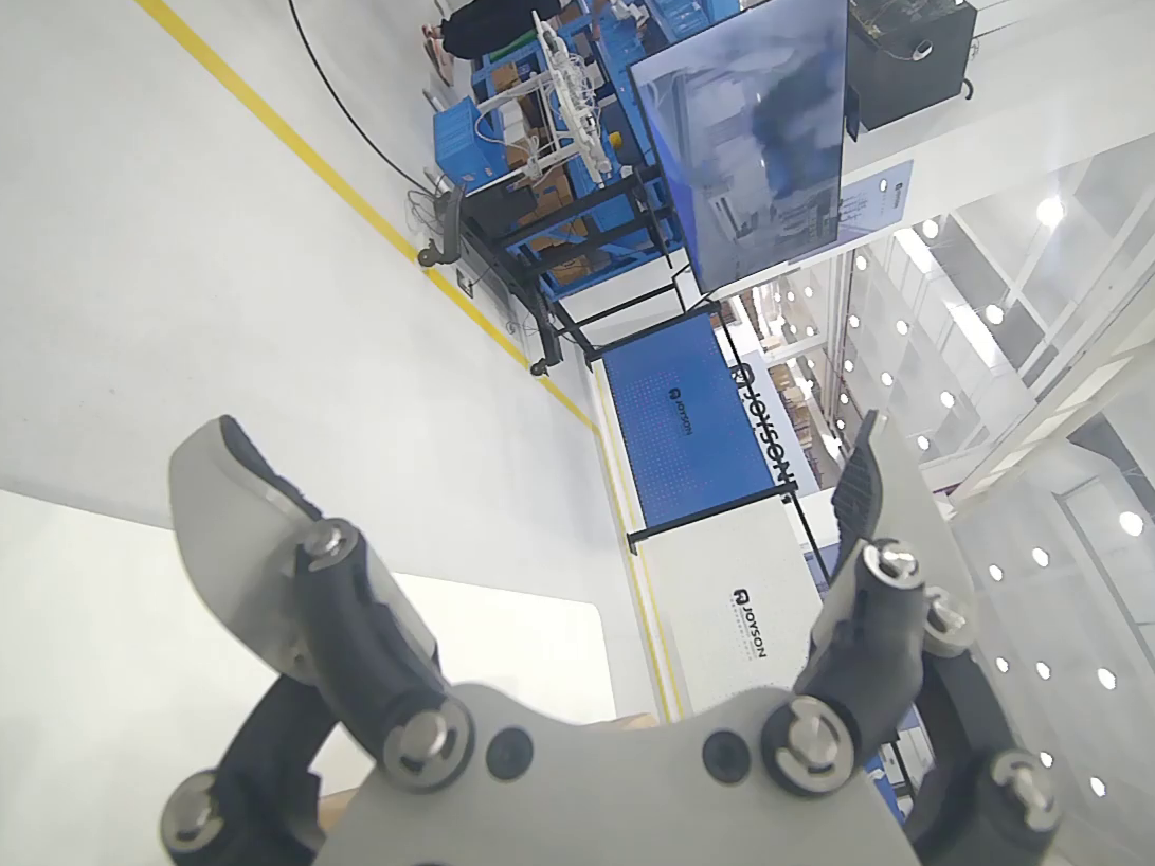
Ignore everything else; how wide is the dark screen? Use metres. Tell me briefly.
Somewhere near 0.8 m.

